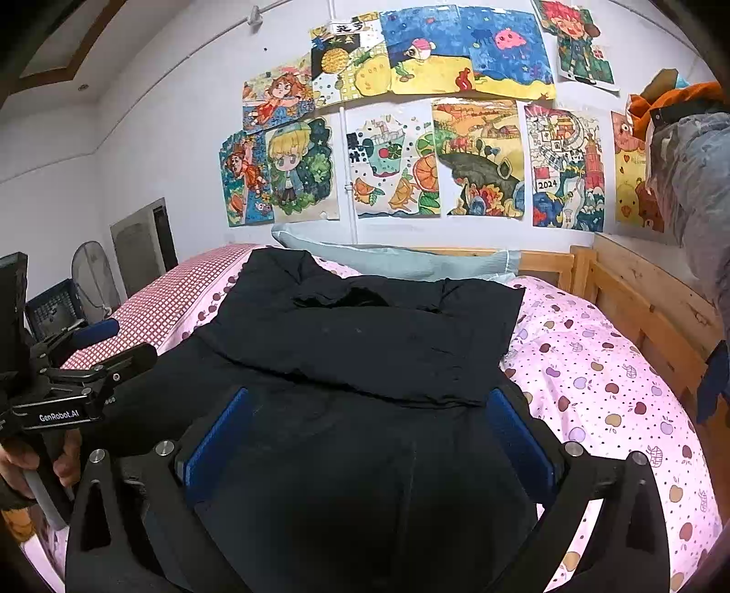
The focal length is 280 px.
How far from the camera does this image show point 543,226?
693 millimetres

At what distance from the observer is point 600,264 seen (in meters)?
0.56

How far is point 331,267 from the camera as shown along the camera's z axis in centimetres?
63.5

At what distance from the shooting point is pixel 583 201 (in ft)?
2.01

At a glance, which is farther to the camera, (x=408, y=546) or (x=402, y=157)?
(x=402, y=157)

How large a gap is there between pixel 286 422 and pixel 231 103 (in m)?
1.14

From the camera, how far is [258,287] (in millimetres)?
479

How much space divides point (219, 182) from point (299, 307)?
86.8 cm

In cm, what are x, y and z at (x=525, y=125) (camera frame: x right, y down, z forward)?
(44.4, -51.6, 58.4)

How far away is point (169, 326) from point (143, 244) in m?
1.25

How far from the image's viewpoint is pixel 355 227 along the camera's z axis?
2.884ft

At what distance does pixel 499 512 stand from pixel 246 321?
41.4cm

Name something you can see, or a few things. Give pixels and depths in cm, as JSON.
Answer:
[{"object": "pale green pillow", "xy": [410, 260], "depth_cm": 74.0}, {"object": "pink apple-print sheet", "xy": [602, 388], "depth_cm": 22.8}]

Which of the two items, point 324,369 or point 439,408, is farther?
point 324,369

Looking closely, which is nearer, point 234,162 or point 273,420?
point 273,420

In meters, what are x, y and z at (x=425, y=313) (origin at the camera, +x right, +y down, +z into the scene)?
(0.077, 0.008, 0.377)

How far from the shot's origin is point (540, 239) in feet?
2.33

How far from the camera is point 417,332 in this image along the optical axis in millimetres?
345
